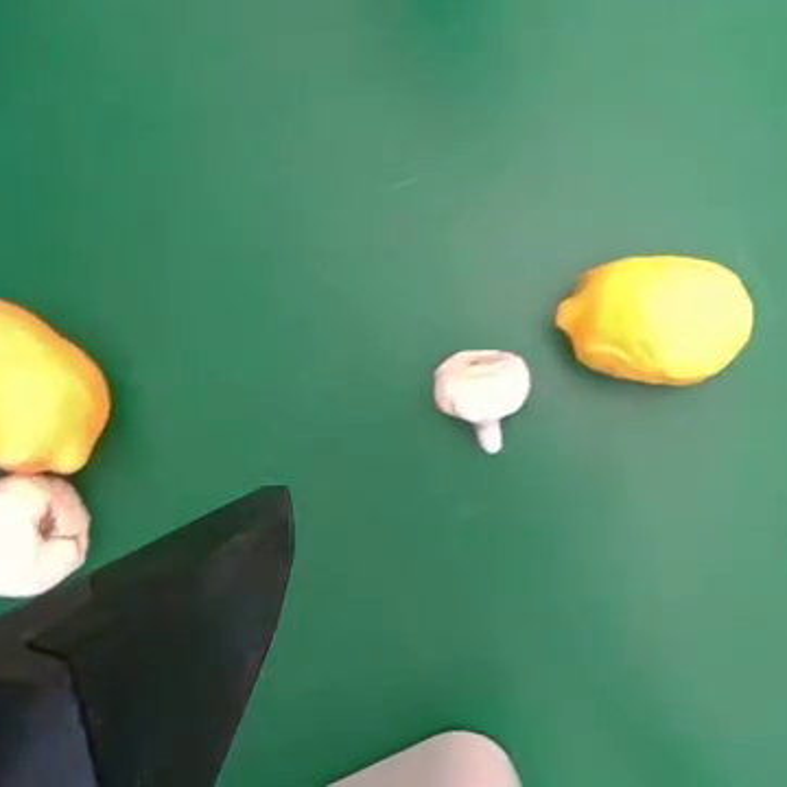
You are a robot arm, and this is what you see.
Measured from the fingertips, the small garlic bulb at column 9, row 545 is 228 mm away.
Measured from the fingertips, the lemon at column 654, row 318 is 150 mm away.
